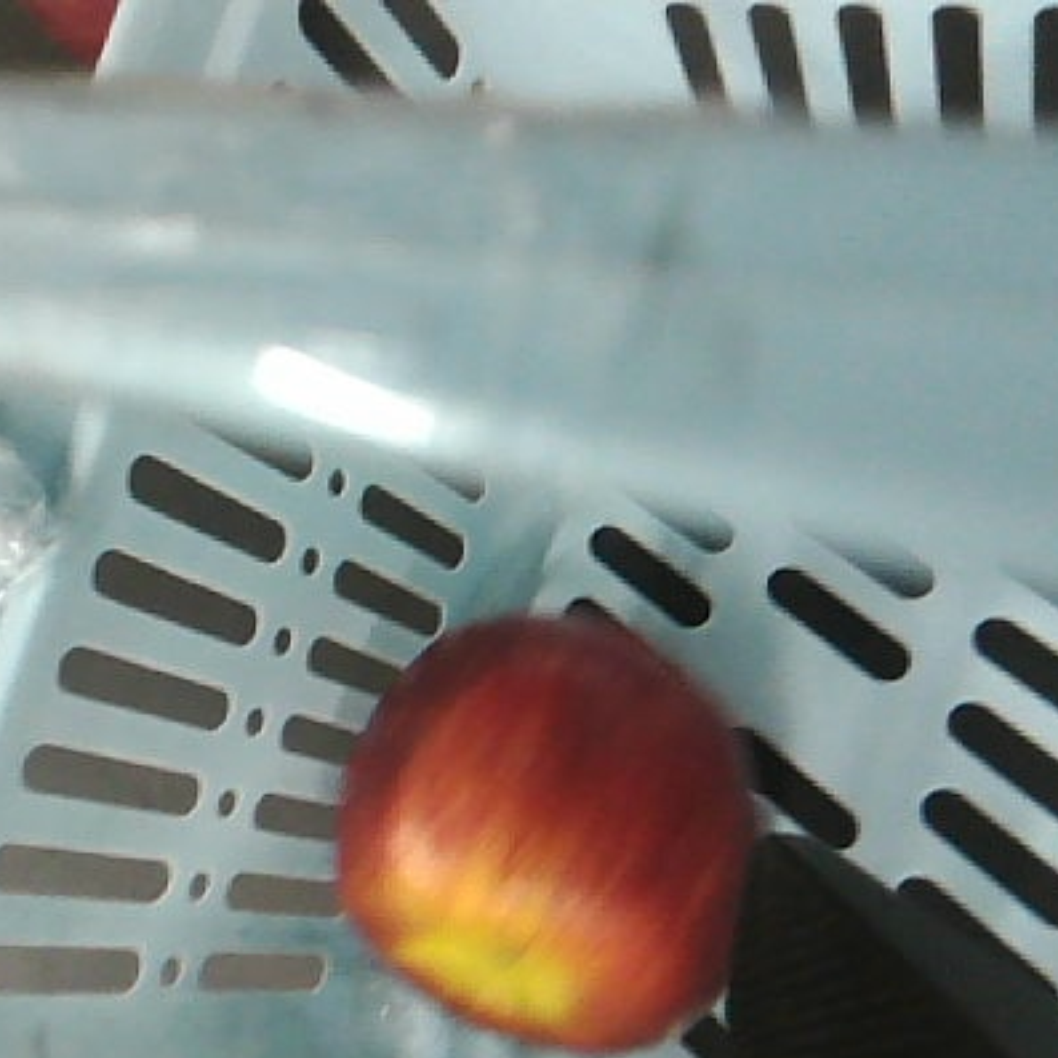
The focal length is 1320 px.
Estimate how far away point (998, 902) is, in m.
0.25
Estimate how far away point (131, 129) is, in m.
0.07
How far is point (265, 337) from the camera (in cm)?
7.4
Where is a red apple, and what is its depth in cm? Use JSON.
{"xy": [550, 814], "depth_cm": 22.3}
